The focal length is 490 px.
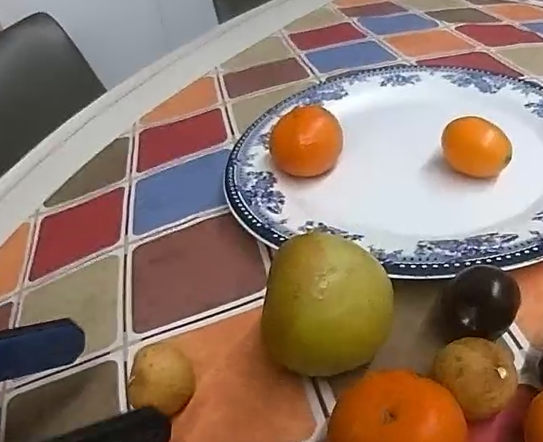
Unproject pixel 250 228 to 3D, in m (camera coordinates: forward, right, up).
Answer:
(0.226, -0.010, -0.003)

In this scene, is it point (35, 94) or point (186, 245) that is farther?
point (35, 94)

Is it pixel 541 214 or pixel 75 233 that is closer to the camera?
pixel 541 214

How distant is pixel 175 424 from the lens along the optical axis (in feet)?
0.568

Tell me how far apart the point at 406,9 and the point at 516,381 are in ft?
1.627

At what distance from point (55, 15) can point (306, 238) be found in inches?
38.44

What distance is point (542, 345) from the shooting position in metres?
0.158

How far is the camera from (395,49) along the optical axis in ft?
1.370

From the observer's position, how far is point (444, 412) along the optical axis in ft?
0.387

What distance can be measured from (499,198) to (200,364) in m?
0.160

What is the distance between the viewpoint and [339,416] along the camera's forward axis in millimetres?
129

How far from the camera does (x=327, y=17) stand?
536mm

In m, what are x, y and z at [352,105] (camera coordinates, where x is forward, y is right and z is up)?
(0.323, 0.051, 0.079)

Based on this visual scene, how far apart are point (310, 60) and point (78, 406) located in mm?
342

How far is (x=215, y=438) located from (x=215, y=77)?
0.354 metres

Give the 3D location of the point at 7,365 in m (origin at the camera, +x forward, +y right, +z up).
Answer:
(0.156, -0.100, -0.045)

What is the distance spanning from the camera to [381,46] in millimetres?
429

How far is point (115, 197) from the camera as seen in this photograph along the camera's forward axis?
0.319 meters

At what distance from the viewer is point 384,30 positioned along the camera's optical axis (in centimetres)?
46.6

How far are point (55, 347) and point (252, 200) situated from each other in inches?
4.73

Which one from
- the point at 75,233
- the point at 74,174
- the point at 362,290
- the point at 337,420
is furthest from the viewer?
the point at 74,174

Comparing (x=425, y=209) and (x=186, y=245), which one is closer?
(x=425, y=209)

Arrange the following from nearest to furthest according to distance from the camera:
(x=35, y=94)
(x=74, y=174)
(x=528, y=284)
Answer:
(x=528, y=284), (x=74, y=174), (x=35, y=94)
